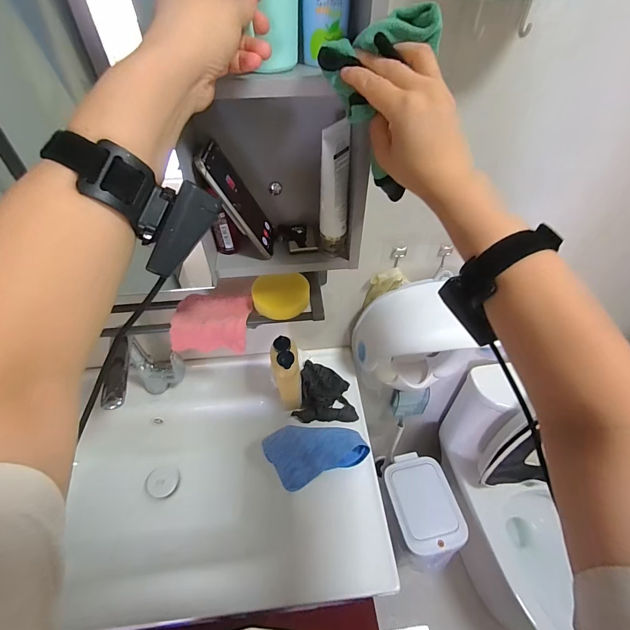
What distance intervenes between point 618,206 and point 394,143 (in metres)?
0.760

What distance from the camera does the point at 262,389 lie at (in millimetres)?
826

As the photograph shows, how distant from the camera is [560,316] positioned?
229 mm

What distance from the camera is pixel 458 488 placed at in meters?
1.131

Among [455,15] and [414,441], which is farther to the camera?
[414,441]

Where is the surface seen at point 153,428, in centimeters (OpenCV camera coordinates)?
(-37.7, 26.5, 78.7)

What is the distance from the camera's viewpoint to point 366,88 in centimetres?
29.2

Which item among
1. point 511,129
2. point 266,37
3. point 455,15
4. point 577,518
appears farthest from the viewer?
point 511,129

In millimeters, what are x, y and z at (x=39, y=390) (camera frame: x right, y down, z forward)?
(-148, 40, 181)

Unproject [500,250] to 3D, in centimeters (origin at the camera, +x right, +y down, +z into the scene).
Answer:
(14.0, -4.9, 25.5)

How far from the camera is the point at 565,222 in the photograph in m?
0.684

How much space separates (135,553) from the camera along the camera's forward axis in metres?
0.729

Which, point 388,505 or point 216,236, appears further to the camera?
point 388,505

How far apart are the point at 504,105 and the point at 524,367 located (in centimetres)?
41.0

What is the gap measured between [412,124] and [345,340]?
0.636m

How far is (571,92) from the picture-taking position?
476mm

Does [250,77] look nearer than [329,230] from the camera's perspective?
Yes

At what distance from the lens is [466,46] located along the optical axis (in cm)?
43.8

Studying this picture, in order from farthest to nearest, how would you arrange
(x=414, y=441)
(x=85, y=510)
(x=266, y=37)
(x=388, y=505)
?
(x=414, y=441)
(x=388, y=505)
(x=85, y=510)
(x=266, y=37)

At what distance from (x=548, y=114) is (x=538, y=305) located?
0.418 meters

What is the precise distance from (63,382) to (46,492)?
5.8 centimetres

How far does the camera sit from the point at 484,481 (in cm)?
100.8

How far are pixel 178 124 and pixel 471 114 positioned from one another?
16.77 inches
